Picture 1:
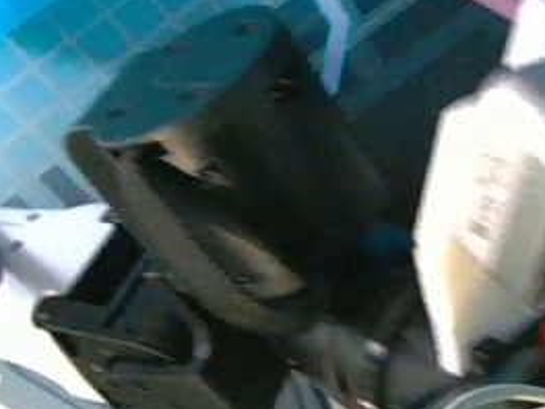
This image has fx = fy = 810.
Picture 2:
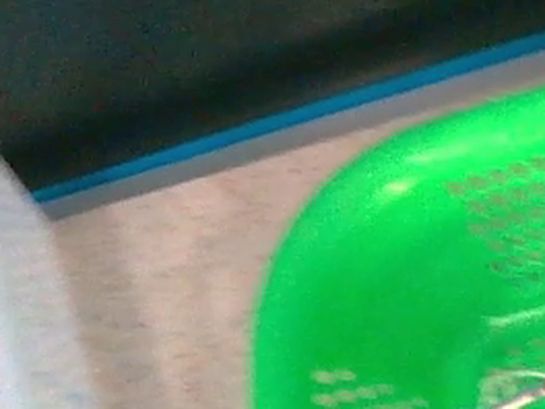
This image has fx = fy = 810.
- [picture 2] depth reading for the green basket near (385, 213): 26.2 cm.
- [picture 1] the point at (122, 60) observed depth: 71.5 cm.
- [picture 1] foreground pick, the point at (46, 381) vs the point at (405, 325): The point at (405, 325).
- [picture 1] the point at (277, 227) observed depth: 20.6 cm.
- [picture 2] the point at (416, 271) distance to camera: 27.7 cm.
